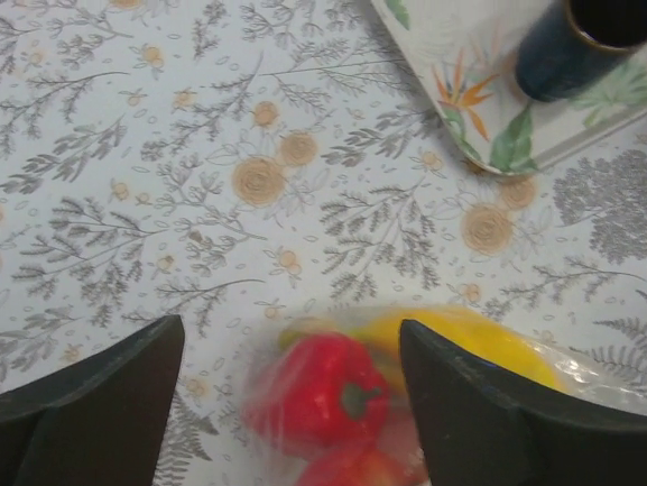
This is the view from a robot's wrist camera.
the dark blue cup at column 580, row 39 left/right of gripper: Right
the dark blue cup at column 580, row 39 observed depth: 27.5 cm
